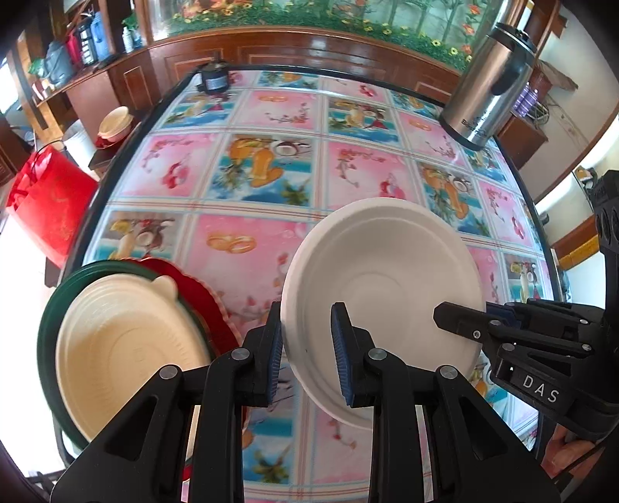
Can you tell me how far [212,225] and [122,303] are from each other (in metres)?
0.130

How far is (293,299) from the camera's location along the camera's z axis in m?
0.105

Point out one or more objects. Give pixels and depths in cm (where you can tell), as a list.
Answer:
- red bag (50, 201)
- steel thermos (491, 85)
- red scalloped plate (204, 298): 16.4 cm
- green plate (48, 309)
- table (270, 163): 28.7 cm
- cream bowl (128, 348)

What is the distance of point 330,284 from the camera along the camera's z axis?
0.463 ft

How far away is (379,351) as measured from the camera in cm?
7.7

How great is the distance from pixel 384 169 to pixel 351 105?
0.549ft

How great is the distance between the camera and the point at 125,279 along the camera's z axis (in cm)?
13.7

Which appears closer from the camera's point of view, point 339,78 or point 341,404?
point 341,404

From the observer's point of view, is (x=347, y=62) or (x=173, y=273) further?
(x=347, y=62)

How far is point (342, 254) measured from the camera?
140mm

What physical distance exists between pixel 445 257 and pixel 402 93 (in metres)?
0.484

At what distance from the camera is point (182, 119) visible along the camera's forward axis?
31.7cm

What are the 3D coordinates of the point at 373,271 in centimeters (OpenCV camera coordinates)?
(4.4, 1.2, 15.5)

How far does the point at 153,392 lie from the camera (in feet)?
0.173

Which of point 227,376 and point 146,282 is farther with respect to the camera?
point 146,282

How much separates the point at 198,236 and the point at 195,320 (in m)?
0.118

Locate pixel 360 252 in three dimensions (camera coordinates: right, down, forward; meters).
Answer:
(0.034, -0.001, 0.148)

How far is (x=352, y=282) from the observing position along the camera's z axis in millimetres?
151
